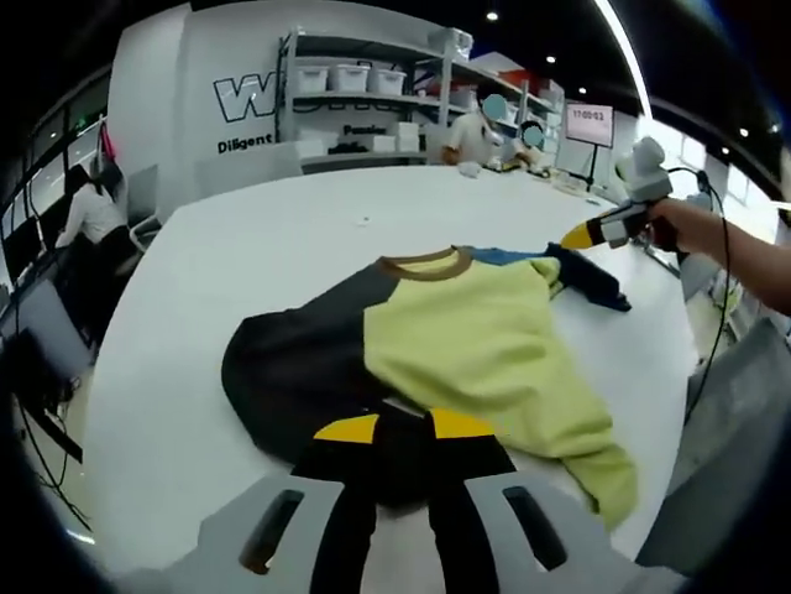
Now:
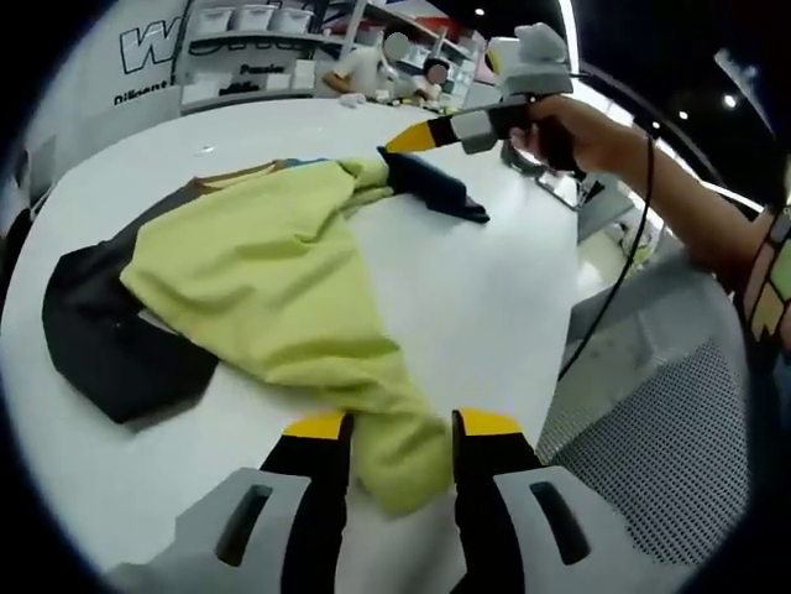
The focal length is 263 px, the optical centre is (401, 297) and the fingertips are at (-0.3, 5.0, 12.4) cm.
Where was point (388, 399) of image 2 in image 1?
[614, 456]
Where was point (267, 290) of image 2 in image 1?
[530, 387]
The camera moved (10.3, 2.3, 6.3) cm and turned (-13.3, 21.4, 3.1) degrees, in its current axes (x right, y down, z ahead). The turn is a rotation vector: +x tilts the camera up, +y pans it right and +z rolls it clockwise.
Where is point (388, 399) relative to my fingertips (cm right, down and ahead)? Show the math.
Match in image 1: (614, 456)
Lens distortion: too large to triangulate
Depth ≈ 11.9 cm
Right of the camera ≈ -0.6 cm
Down from the camera ≈ 4.9 cm
Offset = (right, down, depth) − fingertips = (-0.6, 4.9, 11.9) − (-0.3, 5.0, 12.4) = (-0.3, -0.1, -0.5) cm
If I closed now, would that point be between the fingertips? yes
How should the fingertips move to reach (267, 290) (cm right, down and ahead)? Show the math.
Match in image 1: (530, 387)
Lens distortion: too large to triangulate
Depth ≈ 13.3 cm
Right of the camera ≈ -7.5 cm
Down from the camera ≈ -0.4 cm
Offset = (right, down, depth) − fingertips = (-7.5, -0.4, 13.3) − (-0.3, 5.0, 12.4) = (-7.2, -5.4, 0.9) cm
If I closed now, would that point be between the fingertips? no
